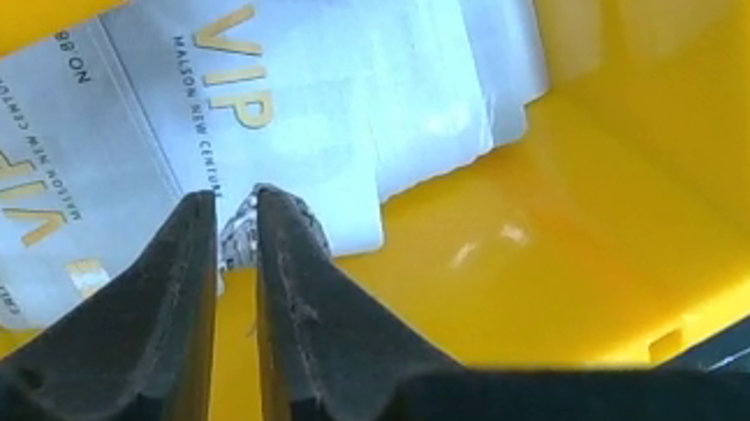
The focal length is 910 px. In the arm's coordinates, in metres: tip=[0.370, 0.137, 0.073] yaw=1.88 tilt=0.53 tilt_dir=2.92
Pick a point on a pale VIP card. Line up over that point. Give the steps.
Pale VIP card: pixel (28, 163)
Where the gripper would land: (190, 132)
Gap right in the picture ≈ -0.031 m
Gap up in the picture ≈ -0.005 m
Picture right, in the arm's axes = (cos(yaw), sin(yaw)) = (cos(1.88), sin(1.88)) = (-0.304, 0.953)
Picture up, in the arm's axes = (-sin(yaw), cos(yaw)) = (-0.953, -0.304)
Move = gap right × picture right + gap up × picture up = -0.031 × (-0.304, 0.953) + (-0.005) × (-0.953, -0.304) = (0.014, -0.028) m
Target = tip + move = (0.370, 0.137) + (0.014, -0.028) = (0.384, 0.109) m
Length of the move = √(0.014² + (-0.028)²) = 0.031 m
Lined up already (within 0.02 m)? 0.031 ≥ 0.02, so no
